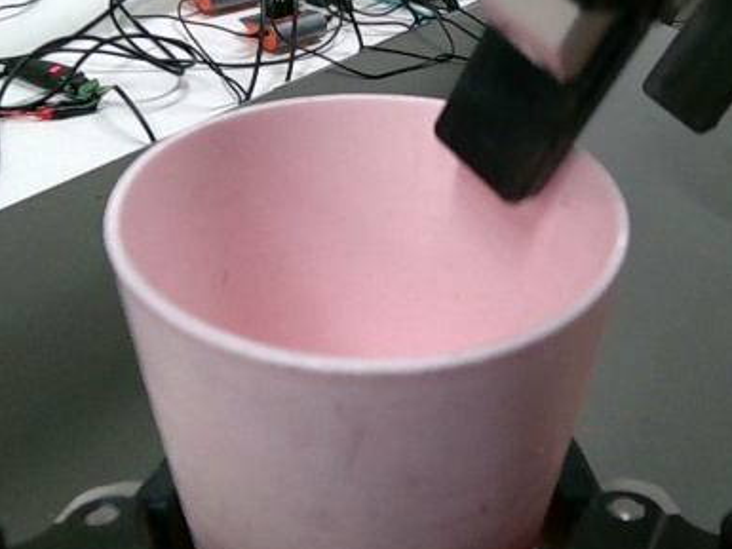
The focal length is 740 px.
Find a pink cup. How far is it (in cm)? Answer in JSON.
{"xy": [366, 333], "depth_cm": 14.7}
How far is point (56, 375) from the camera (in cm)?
46.0
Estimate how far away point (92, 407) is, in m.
0.449
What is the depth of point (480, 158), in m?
0.123
